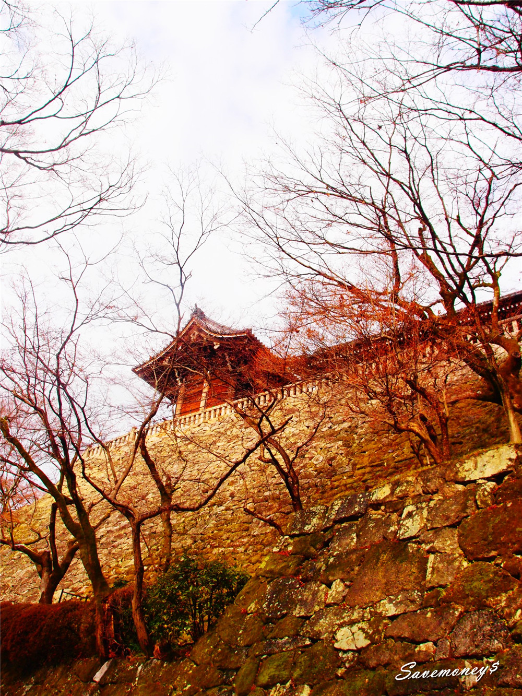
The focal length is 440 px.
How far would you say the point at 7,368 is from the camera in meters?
7.91

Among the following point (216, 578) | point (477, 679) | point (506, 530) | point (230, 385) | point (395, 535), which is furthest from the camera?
point (230, 385)

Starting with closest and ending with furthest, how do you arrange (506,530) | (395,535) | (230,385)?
(506,530) < (395,535) < (230,385)

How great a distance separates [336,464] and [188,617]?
4.33 meters

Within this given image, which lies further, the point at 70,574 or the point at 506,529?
the point at 70,574

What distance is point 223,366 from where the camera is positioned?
11.9m

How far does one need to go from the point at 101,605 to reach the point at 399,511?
501 cm

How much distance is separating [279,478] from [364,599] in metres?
6.09

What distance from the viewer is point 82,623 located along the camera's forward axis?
22.2 feet

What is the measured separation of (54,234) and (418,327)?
5.22 meters

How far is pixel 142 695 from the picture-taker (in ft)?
16.9

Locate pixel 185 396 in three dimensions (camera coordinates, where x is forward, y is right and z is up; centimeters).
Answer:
(1255, -218, -139)

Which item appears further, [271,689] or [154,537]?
[154,537]

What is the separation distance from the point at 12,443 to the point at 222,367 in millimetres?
5431

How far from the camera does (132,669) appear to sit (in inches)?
227

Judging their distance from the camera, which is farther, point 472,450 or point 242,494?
point 242,494

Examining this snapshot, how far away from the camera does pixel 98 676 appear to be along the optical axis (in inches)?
239

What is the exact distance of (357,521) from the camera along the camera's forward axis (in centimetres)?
479

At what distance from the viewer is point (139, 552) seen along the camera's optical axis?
6.43m

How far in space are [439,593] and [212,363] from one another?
8.79 meters

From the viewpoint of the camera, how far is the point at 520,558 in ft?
10.6

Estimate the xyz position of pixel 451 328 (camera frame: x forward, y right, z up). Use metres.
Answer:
(6.85, 2.98, 0.30)

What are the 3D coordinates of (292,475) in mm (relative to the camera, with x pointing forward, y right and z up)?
(8008, 578, -2342)
